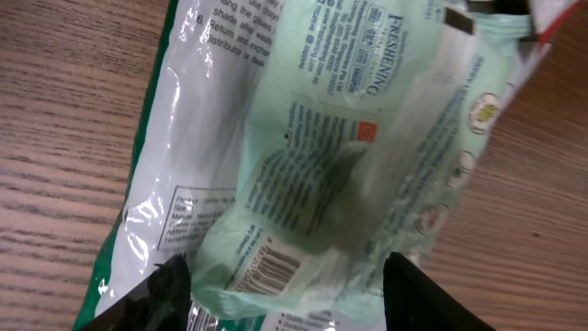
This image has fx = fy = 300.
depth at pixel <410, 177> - 10.6 cm
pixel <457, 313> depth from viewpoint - 6.3 cm
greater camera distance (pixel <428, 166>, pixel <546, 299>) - pixel <546, 299>
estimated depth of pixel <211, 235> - 10.4 cm
